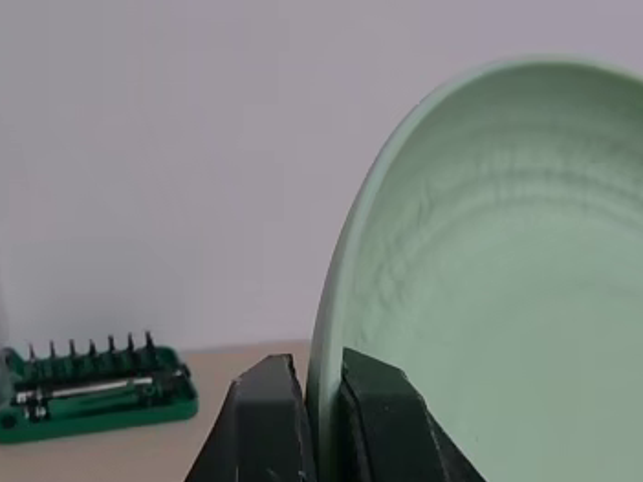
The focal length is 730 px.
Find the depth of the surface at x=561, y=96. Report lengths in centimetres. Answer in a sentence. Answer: The camera sees the surface at x=561, y=96 at a depth of 17.1 cm.
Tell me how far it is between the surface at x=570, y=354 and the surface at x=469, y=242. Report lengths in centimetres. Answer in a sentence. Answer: Measured point to point, the surface at x=570, y=354 and the surface at x=469, y=242 are 3.2 cm apart.
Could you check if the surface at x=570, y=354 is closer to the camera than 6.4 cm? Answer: No
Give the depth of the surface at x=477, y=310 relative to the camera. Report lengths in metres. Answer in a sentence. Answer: The estimated depth of the surface at x=477, y=310 from the camera is 0.145 m.
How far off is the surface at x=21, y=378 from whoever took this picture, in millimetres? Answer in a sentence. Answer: The surface at x=21, y=378 lies at roughly 538 mm from the camera.
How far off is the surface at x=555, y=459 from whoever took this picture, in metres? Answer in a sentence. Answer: The camera is separated from the surface at x=555, y=459 by 0.138 m.
